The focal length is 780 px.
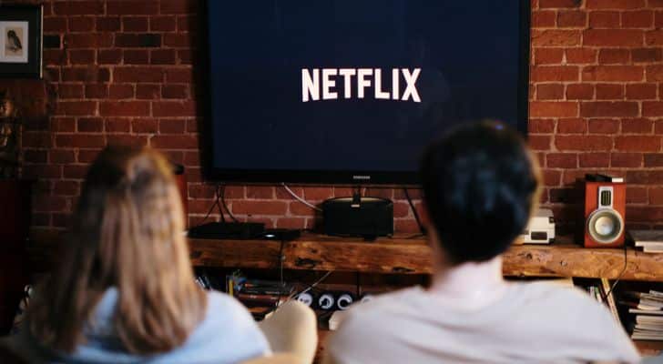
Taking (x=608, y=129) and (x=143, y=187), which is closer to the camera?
(x=143, y=187)

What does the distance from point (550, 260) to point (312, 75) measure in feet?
4.50

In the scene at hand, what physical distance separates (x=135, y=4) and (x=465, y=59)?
1670mm

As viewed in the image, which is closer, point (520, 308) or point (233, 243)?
point (520, 308)

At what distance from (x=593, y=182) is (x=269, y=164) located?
58.9 inches

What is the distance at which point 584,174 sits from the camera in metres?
3.67

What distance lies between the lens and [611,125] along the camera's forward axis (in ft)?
11.9

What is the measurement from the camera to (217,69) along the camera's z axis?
380 centimetres

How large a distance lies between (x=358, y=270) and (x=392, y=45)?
3.46 ft

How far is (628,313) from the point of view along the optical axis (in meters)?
3.45

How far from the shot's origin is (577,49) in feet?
11.9

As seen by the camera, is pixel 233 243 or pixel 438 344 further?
pixel 233 243

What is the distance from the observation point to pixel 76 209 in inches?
54.9

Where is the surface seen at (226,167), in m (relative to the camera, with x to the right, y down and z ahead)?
(-0.52, -0.07, 3.86)

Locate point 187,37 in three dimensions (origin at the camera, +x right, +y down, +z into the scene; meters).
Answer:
(-0.72, -0.72, 3.90)

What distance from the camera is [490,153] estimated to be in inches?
49.5

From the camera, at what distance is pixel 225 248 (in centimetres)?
358

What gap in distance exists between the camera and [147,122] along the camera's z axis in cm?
396

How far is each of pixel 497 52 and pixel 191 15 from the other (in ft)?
4.94

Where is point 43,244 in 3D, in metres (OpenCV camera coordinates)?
(-1.47, 0.32, 4.01)

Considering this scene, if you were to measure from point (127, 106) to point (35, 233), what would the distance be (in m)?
0.82
